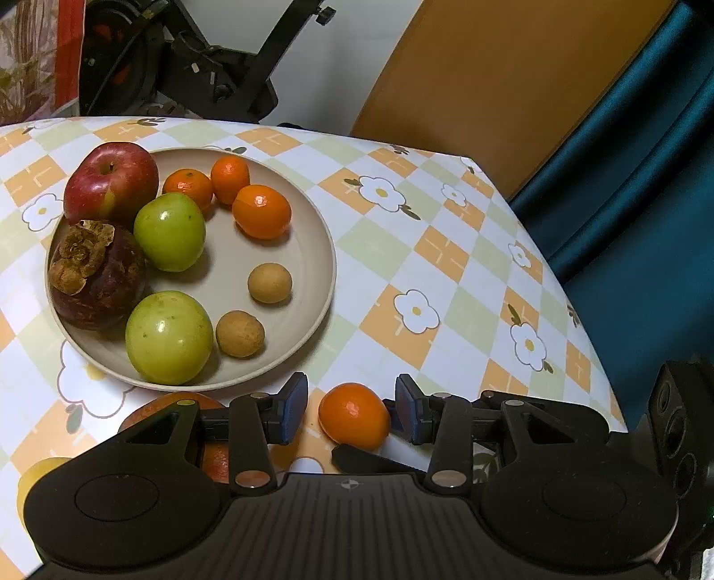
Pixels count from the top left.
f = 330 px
Question: the spot at (366,538) vs the spot at (276,323), which is further away
Tell me briefly.
Answer: The spot at (276,323) is more distant.

Question: please estimate depth for the spot at (138,250)
Tell me briefly.
Answer: The depth is 14 centimetres.

Question: Check the photo: how much farther is the spot at (376,338) than the spot at (286,374)? Tell me briefly.
Answer: Roughly 4 centimetres farther from the camera.

